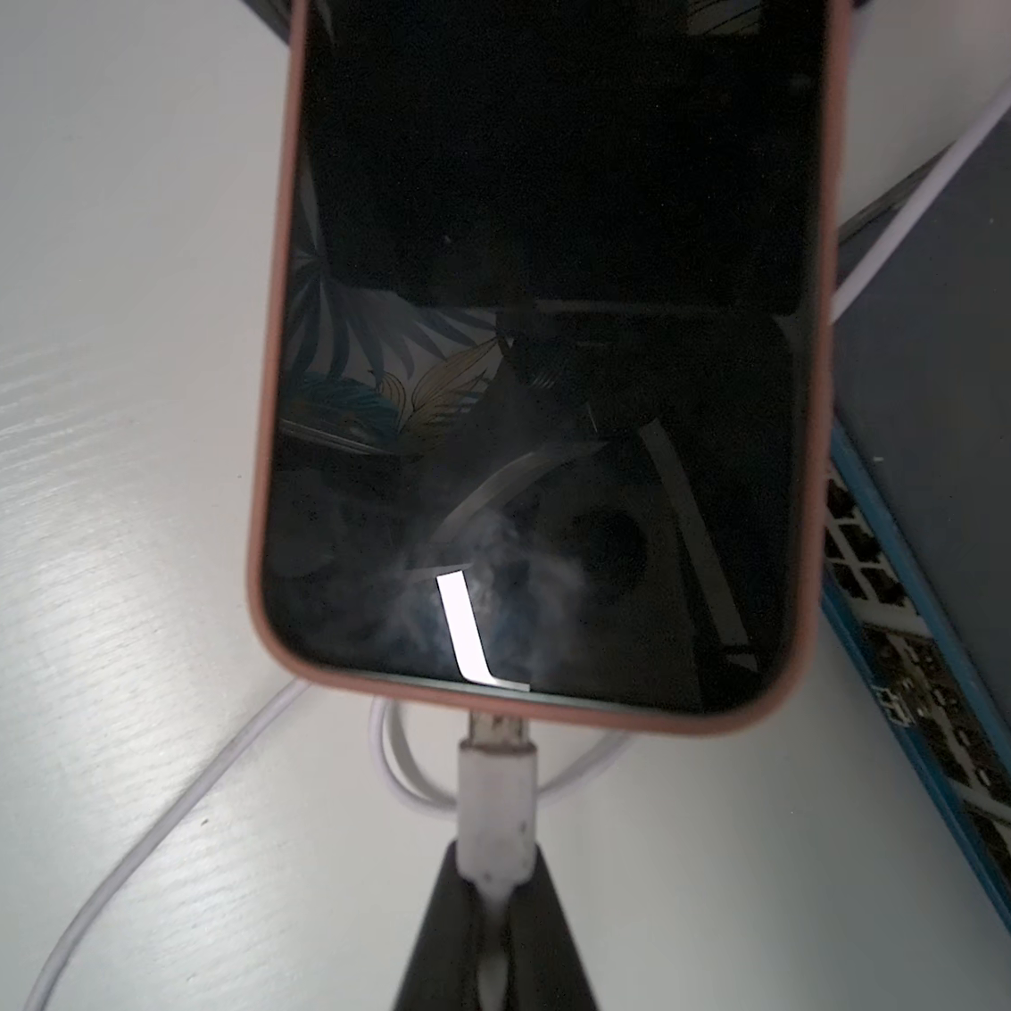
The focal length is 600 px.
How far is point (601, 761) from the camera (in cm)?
18.4
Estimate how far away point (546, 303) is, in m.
0.08
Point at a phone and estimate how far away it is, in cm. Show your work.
Location: (536, 371)
Edge pixels: (267, 336), (829, 372)
Size in pixels = √((829 - 267)² + (372 - 336)²) = 563 px
Real size ≈ 7.3 cm
Depth = focal length · real size / size in pixels = 600 · 7.3 / 563 = 7.8 cm
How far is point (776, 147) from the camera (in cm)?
7.3
